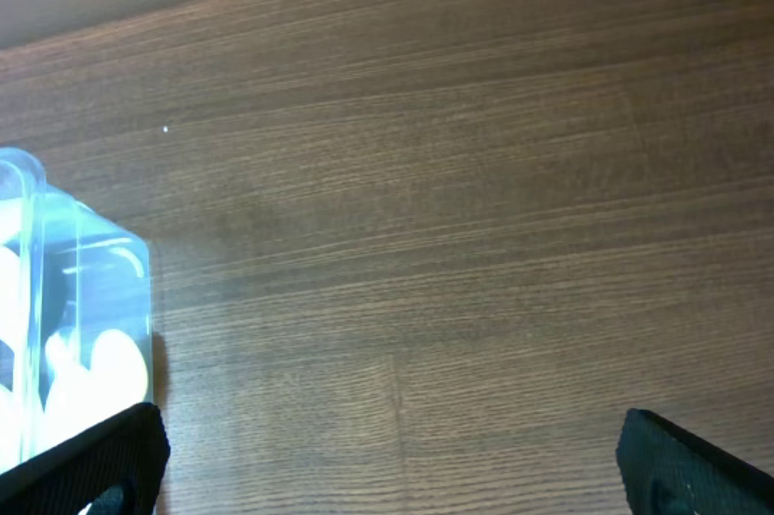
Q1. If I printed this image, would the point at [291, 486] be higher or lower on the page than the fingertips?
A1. lower

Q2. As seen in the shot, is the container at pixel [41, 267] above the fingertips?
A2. yes

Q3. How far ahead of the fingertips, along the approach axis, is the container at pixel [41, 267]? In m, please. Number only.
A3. 0.110

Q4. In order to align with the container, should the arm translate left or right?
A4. left

